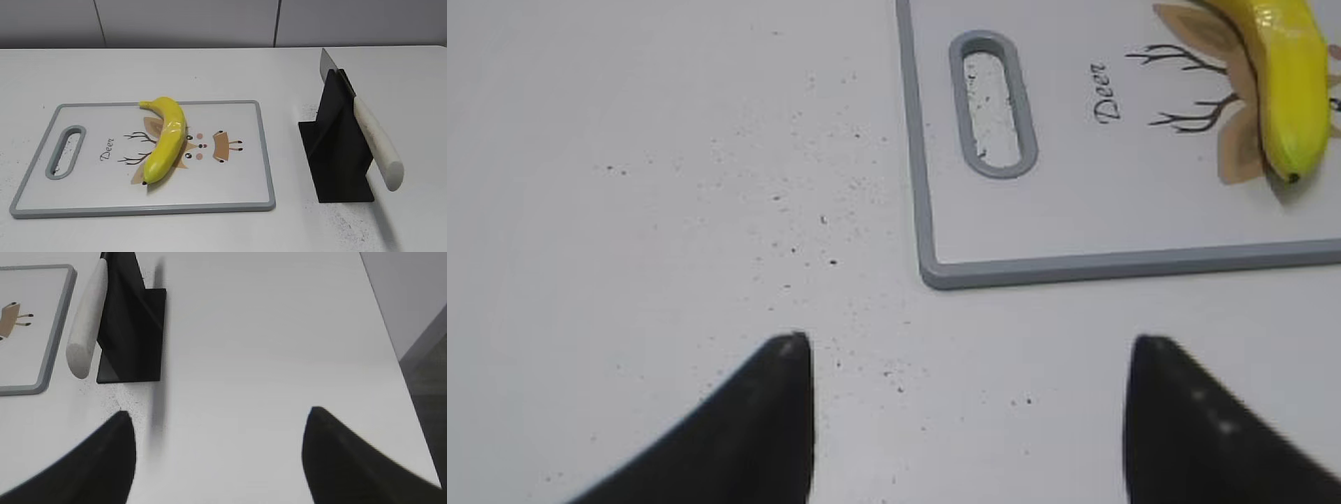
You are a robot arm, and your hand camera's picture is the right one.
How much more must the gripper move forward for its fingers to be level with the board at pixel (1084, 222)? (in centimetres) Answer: 27.3 cm.
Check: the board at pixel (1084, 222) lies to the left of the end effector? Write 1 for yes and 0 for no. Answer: 0
